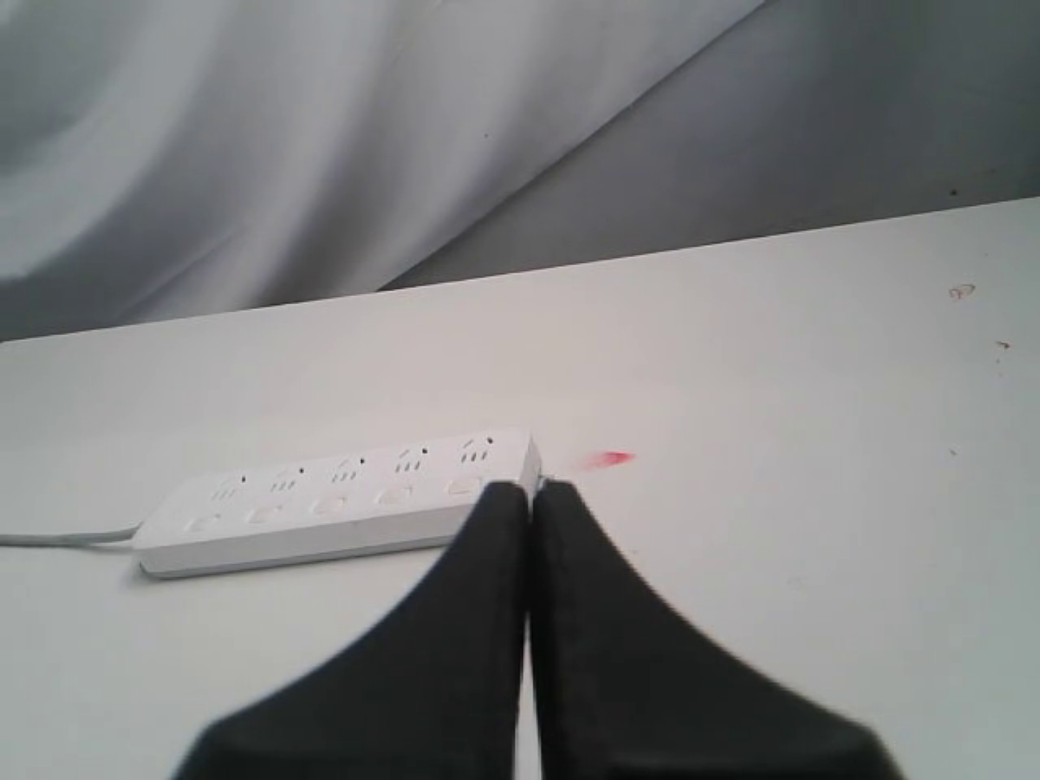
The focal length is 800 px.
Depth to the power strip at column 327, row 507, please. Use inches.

About 17.7 in

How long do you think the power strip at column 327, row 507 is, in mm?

About 247 mm

